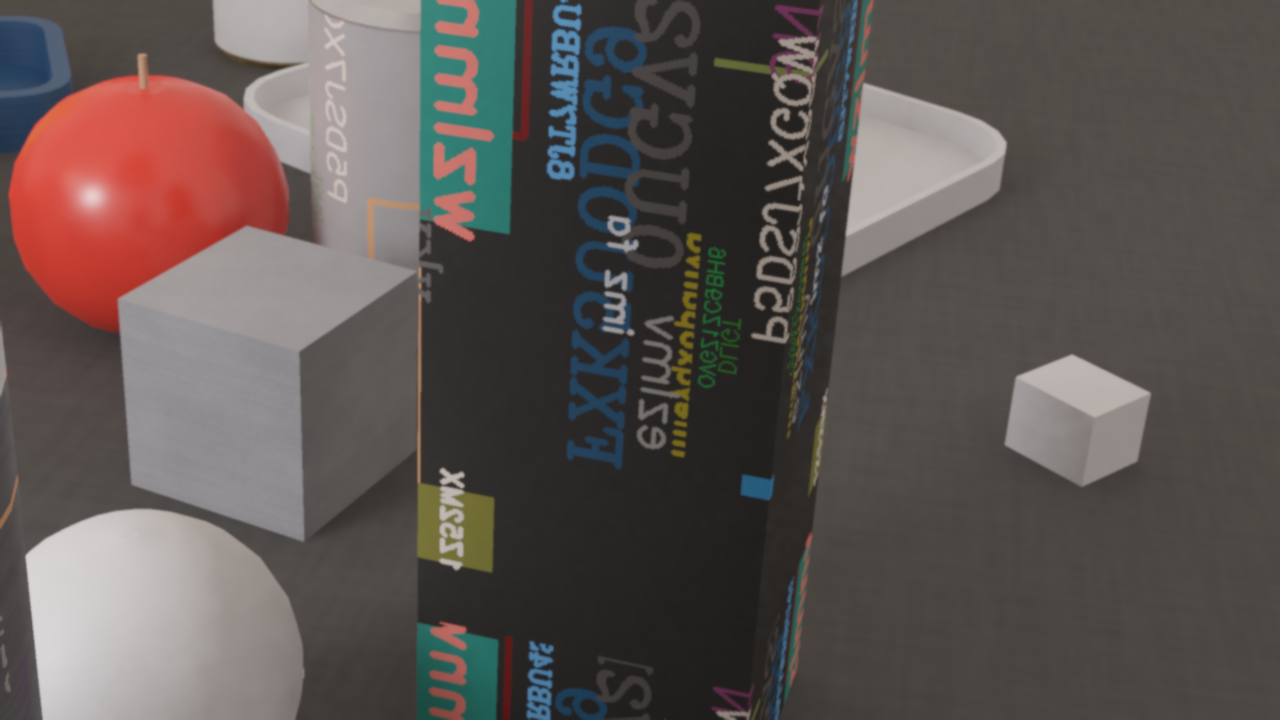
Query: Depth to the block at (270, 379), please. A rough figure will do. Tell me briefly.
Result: The block at (270, 379) lies at roughly 19in from the camera.
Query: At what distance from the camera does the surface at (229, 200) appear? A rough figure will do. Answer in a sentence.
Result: The image puts the surface at (229, 200) at a depth of 23in.
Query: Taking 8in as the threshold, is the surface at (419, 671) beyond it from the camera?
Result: Yes
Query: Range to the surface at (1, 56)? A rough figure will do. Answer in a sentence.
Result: The camera sees the surface at (1, 56) at a depth of 32in.
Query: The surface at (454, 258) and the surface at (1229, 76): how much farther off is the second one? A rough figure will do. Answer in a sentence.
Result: The surface at (1229, 76) is more remote from the camera than the surface at (454, 258) by 21in.
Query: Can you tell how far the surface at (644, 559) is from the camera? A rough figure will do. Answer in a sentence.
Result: In camera coordinates, the surface at (644, 559) has a depth of 15in.
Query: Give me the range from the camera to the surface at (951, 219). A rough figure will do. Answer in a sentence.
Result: From the viewpoint of this photo, the surface at (951, 219) is 29in away.
